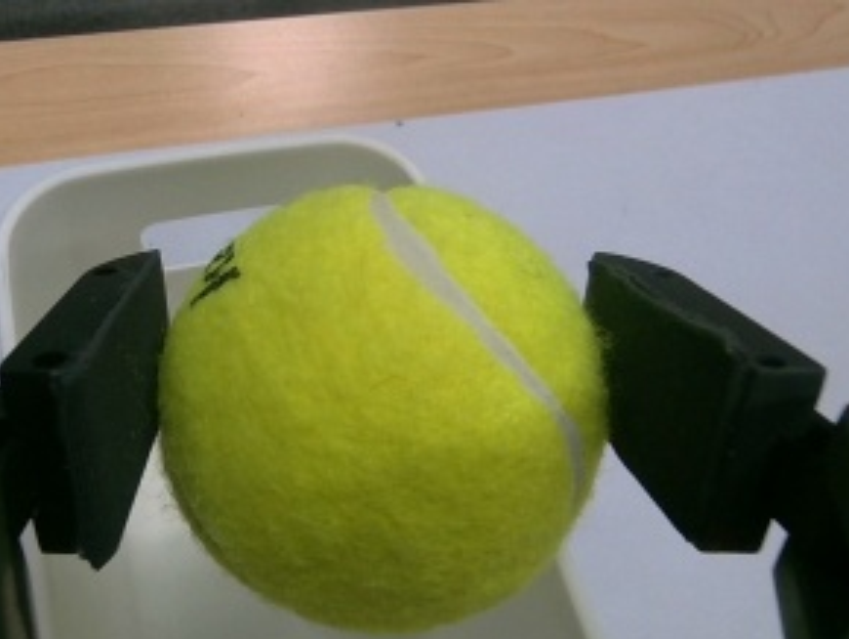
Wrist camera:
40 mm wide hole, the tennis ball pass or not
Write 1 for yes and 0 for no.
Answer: 0
